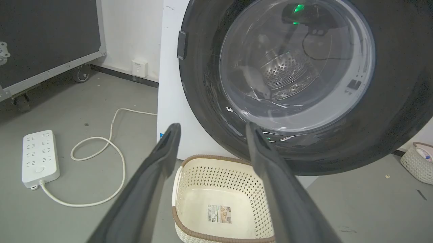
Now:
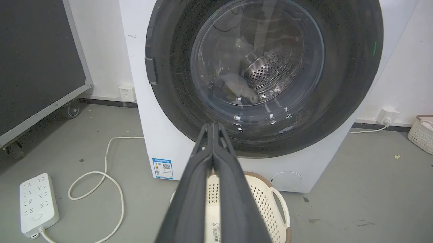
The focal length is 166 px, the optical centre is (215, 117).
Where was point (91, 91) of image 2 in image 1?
[103, 60]
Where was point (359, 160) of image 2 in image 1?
[351, 173]
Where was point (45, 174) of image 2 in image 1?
[50, 131]
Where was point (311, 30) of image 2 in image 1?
[343, 36]
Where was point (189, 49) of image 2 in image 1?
[223, 32]
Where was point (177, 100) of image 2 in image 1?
[200, 79]
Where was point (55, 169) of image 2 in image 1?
[60, 128]
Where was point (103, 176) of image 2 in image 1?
[107, 143]
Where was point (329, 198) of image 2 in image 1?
[319, 201]
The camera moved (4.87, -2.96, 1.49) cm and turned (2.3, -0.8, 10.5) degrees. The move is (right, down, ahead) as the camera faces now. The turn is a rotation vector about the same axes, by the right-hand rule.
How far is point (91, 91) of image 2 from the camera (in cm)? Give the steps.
In image 1: (103, 60)
Lens distortion: small
Corrected for the turn = (103, 60) rotated by (-2.3, 0.8, -10.5) degrees = (100, 88)
Disparity in x = 100 - 91 = 9 px, too small to triangulate
Depth by eye ≈ 111.6 cm
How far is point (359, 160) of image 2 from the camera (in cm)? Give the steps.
In image 1: (351, 173)
Lens distortion: too large to triangulate
Depth by eye ≈ 82.4 cm
